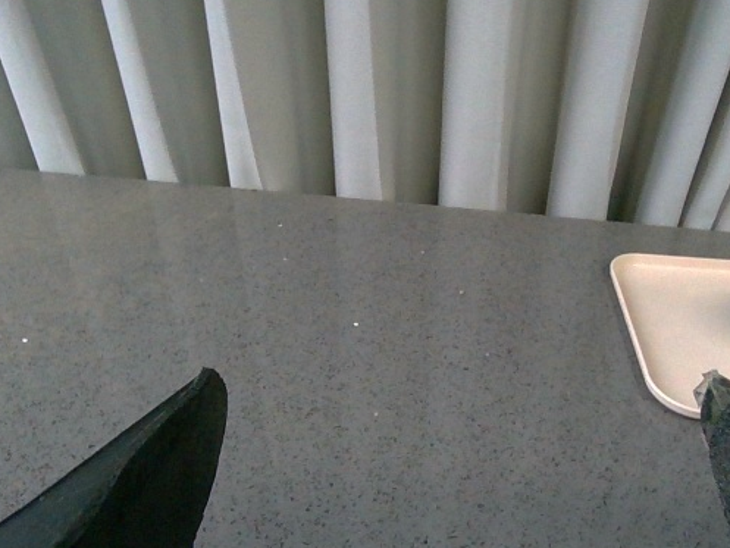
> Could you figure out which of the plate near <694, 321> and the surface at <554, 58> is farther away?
The surface at <554, 58>
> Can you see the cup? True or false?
False
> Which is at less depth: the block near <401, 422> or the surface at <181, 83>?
Not found
